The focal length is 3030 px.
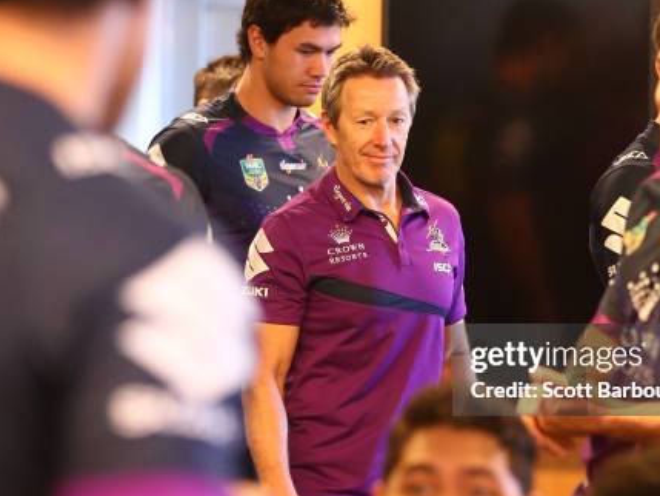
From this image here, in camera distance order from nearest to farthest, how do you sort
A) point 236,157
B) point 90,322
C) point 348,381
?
point 90,322 < point 348,381 < point 236,157

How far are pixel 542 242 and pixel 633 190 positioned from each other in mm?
1866

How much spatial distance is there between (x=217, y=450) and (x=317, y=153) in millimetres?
7260

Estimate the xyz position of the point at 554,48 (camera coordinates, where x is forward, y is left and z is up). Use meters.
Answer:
(9.52, -0.71, 0.63)

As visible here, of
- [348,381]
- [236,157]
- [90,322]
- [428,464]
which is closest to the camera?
[90,322]

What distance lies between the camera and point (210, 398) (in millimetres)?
1627

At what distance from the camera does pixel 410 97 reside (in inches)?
299

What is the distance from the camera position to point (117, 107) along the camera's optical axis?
1849 millimetres

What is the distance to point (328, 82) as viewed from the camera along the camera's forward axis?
25.2 ft

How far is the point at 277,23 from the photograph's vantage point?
8.74m

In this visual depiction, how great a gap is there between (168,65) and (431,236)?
8.21 meters

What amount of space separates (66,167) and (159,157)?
6.78m

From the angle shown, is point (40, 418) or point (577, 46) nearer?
point (40, 418)

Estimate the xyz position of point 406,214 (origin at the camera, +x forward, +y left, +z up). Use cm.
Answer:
(753, -19, 8)

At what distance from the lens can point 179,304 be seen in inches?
63.9

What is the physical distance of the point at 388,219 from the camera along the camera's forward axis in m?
7.45

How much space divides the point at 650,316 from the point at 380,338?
2.22 metres

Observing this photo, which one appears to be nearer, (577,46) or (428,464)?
(428,464)

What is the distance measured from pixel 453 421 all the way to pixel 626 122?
4.49m

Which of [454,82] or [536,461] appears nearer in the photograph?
[536,461]

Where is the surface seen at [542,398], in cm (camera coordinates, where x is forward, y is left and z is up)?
(529, -37, -26)

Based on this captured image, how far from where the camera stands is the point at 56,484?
5.26ft

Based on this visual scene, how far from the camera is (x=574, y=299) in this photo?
9.43 meters
